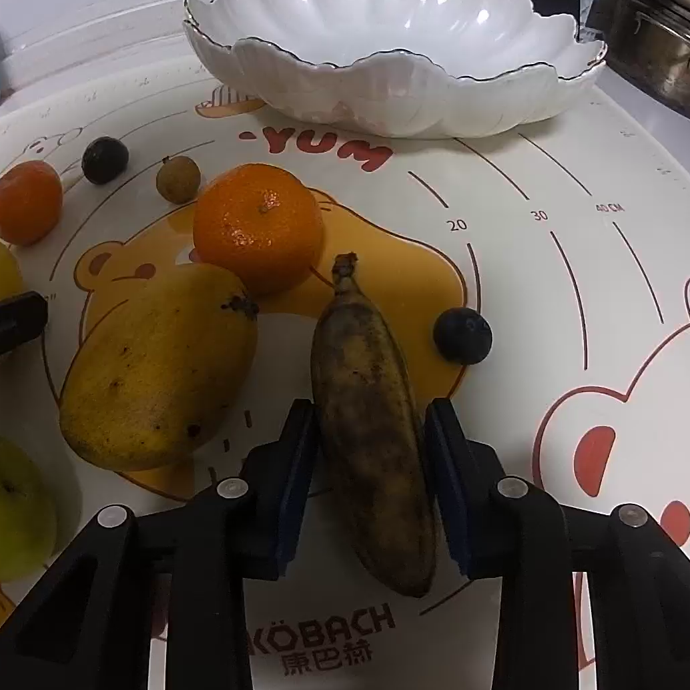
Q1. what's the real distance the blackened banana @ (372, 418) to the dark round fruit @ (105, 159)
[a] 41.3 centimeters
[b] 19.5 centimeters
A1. [b] 19.5 centimeters

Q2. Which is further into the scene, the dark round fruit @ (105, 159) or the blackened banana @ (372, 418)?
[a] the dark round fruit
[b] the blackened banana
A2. [a] the dark round fruit

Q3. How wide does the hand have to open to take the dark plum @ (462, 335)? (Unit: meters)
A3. 0.022 meters

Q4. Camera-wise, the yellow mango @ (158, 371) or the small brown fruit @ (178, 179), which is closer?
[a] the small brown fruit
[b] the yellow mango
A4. [b] the yellow mango

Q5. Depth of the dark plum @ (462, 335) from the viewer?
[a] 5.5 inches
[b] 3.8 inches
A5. [a] 5.5 inches

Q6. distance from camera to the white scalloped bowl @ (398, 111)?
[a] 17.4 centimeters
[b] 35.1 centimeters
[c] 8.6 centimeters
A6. [a] 17.4 centimeters

